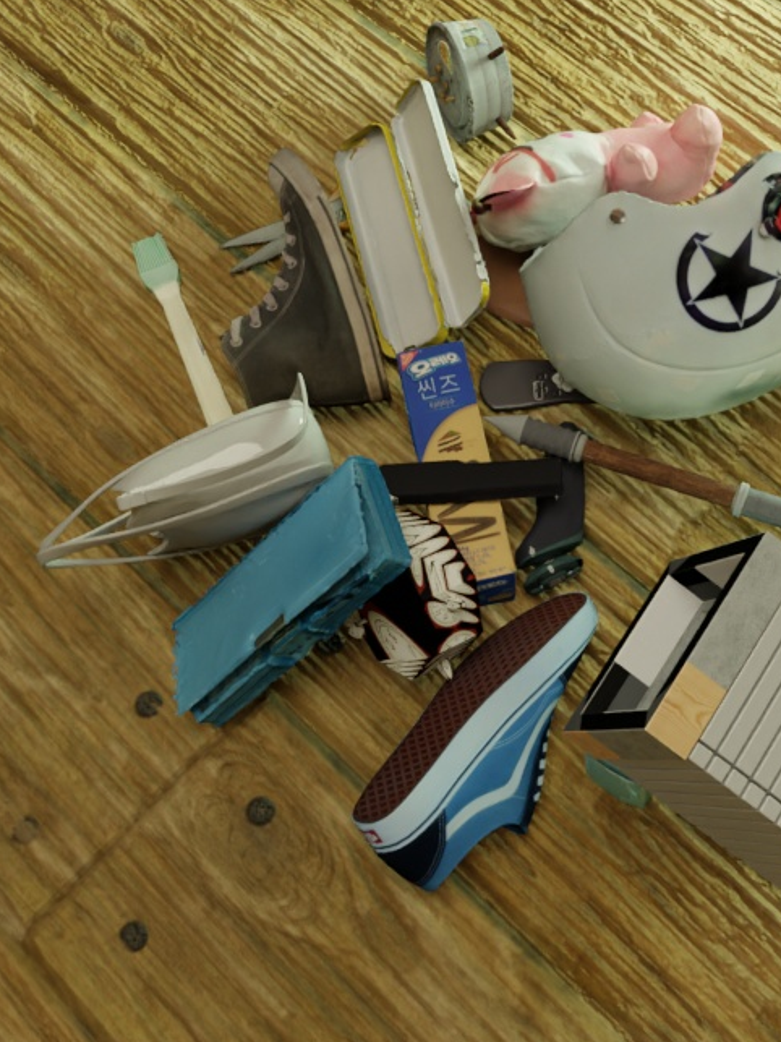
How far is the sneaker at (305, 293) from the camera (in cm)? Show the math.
Opposite edges: (278, 150), (349, 406)
True span across the line of sight ≈ 21.5 cm
Apparent span = √((349 - 278)² + (406 - 150)²) = 266 px
Focal length ≈ 1490 px
Distance from the camera = focal length · true span / apparent span = 1490 · 21.5 / 266 = 120.4 cm
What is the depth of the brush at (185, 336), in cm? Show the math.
Opposite edges: (143, 238), (225, 419)
True span across the line of sight ≈ 16.7 cm
Apparent span = √((225 - 143)² + (419 - 238)²) = 199 px
Distance from the camera = focal length · true span / apparent span = 1490 · 16.7 / 199 = 125.0 cm
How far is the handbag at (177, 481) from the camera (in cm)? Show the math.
Opposite edges: (42, 565), (318, 421)
True span across the line of sight ≈ 22.5 cm
Apparent span = √((318 - 42)² + (565 - 421)²) = 311 px
Distance from the camera = focal length · true span / apparent span = 1490 · 22.5 / 311 = 107.8 cm
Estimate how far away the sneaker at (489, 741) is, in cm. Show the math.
Opposite edges: (596, 609), (396, 873)
True span across the line of sight ≈ 23.5 cm
Apparent span = √((596 - 396)² + (873 - 609)²) = 331 px
Distance from the camera = focal length · true span / apparent span = 1490 · 23.5 / 331 = 105.8 cm
